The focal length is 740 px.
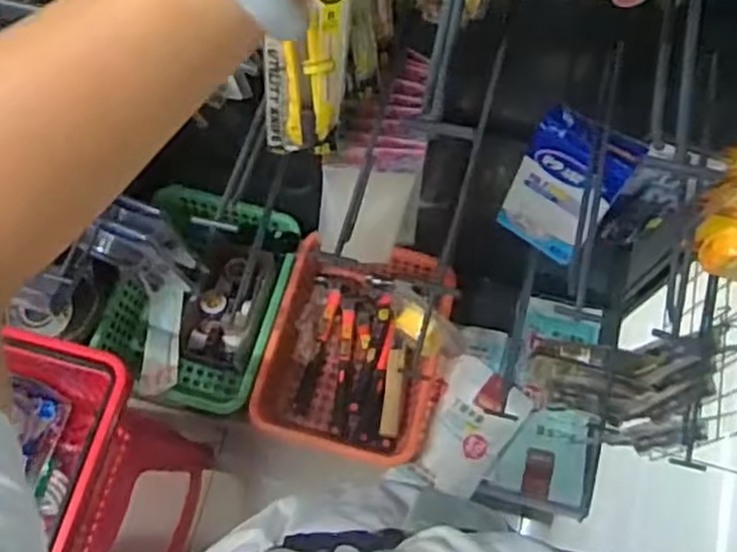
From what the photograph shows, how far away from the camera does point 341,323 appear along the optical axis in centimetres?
135.2

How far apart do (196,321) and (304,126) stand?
0.786 m

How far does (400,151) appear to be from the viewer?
663mm

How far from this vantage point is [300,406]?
1299 millimetres

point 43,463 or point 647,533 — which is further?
point 647,533

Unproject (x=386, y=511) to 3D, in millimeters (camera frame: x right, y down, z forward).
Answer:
(13, 168, 527)

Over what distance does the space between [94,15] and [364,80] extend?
39.8 centimetres

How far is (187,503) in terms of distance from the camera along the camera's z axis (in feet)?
4.223

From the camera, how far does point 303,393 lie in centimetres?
131.1

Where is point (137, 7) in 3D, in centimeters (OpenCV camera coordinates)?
(-7.6, -8.8, 24.2)

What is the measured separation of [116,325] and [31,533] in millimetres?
1089

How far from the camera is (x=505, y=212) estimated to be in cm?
87.0

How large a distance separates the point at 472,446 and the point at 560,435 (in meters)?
0.162

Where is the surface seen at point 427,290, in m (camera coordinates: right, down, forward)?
(0.106, 0.026, 1.320)

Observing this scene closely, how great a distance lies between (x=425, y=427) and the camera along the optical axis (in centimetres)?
124.5

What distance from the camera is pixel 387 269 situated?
1356 millimetres

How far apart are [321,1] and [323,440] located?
35.73 inches

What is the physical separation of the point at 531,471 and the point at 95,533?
72.1 cm

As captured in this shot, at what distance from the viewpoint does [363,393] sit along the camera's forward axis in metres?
1.283

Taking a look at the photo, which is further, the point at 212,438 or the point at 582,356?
the point at 212,438

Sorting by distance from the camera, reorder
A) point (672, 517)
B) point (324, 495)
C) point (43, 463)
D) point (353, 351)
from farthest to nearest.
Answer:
point (353, 351)
point (672, 517)
point (43, 463)
point (324, 495)

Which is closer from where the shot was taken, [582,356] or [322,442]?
[582,356]

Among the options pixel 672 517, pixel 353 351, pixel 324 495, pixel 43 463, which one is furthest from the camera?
pixel 353 351
